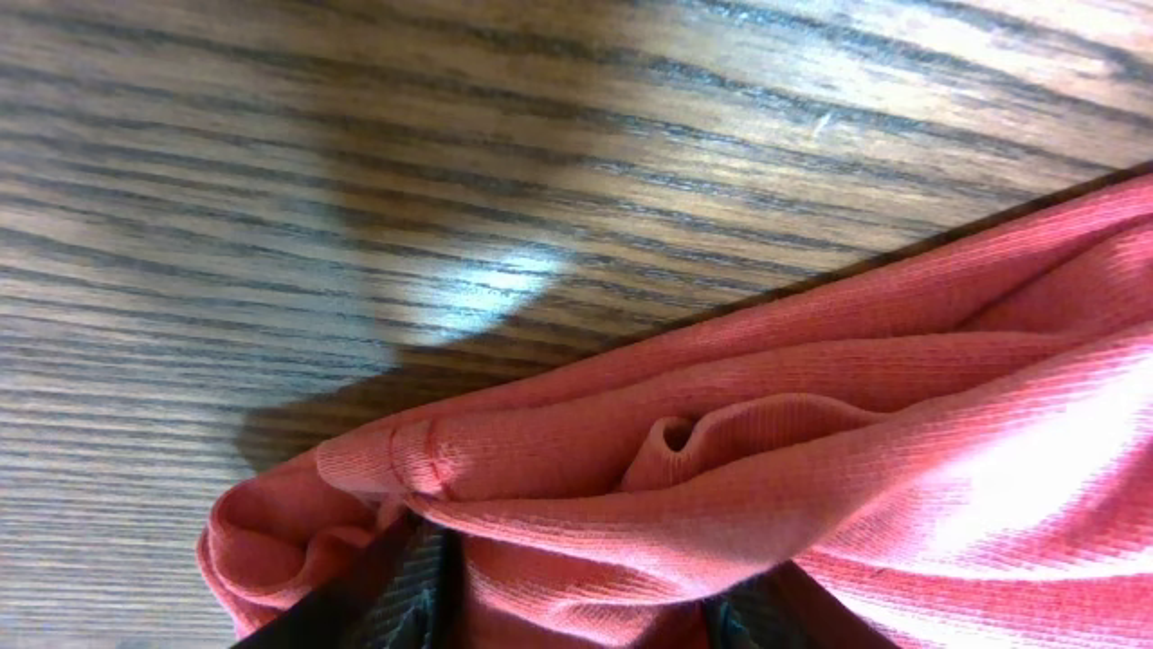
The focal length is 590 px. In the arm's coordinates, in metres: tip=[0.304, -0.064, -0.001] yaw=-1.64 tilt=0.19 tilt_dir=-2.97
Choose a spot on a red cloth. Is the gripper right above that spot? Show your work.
Red cloth: at (887, 429)
Where the gripper would land: (572, 533)
Error right in the image ≈ 0.033 m
Error up in the image ≈ 0.037 m
Image right, in the arm's axes = (cos(yaw), sin(yaw)) = (cos(-1.64), sin(-1.64)) = (-0.069, -0.998)
Image up, in the arm's axes = (-sin(yaw), cos(yaw)) = (0.998, -0.069)
Move = error right * image right + error up * image up = 0.033 * (-0.069, -0.998) + 0.037 * (0.998, -0.069) = (0.035, -0.035) m
Target = tip + move = (0.304, -0.064) + (0.035, -0.035) = (0.339, -0.099) m
Length of the move = sqrt(0.035^2 + (-0.035)^2) = 0.049 m
Lined up (within 0.02 m)? 0.049 >= 0.02, so no
